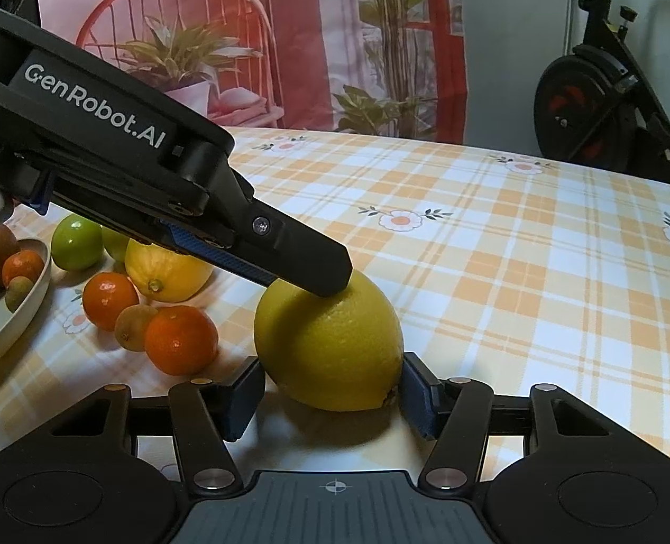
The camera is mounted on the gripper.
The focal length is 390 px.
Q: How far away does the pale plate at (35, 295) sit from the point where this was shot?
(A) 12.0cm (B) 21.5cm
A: B
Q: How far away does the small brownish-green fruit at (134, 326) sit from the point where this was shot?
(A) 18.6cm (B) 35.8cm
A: A
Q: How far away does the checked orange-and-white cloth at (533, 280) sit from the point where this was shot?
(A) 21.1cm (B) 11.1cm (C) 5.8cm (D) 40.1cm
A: A
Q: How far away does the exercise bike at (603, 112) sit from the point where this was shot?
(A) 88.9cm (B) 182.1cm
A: A
